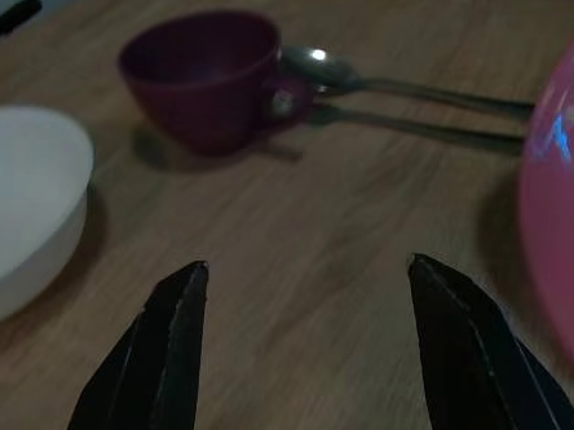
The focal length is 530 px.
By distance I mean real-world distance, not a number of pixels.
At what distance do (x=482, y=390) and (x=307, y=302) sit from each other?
163 mm

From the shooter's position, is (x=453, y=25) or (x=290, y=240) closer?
(x=290, y=240)

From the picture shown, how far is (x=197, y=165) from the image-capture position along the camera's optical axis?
0.32m

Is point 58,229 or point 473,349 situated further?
point 58,229

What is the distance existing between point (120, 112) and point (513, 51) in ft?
0.92

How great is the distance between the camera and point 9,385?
22.2 centimetres

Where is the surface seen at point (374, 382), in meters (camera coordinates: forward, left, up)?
(0.205, -0.034, -0.065)

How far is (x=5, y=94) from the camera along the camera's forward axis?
0.41 meters

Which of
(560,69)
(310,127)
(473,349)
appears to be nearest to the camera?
(473,349)

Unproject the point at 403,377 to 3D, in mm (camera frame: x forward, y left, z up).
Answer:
(205, -45, -63)

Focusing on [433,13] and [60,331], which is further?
[433,13]

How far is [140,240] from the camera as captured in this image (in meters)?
0.28

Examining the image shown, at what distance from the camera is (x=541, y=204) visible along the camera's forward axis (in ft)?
0.69

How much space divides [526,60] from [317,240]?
0.21 metres

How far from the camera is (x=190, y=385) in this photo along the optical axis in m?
0.09

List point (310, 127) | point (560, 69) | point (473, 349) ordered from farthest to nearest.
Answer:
point (310, 127) > point (560, 69) > point (473, 349)

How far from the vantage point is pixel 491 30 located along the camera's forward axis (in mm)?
397

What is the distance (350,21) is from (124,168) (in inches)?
9.15

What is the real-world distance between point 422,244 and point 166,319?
0.619 feet

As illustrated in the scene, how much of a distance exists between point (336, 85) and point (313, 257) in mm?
152

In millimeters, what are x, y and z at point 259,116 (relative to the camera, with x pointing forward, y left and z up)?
(291, 16, 55)

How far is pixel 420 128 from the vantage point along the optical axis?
1.047 ft

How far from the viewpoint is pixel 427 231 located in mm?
258
